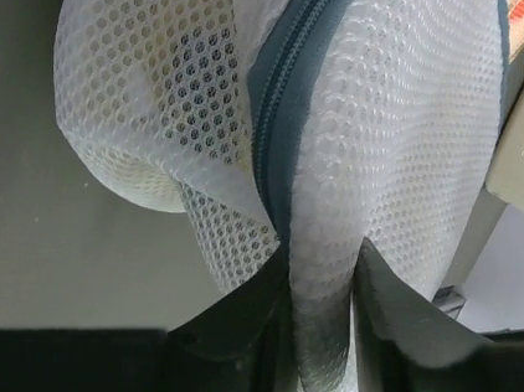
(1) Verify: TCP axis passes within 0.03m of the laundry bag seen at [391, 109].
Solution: No
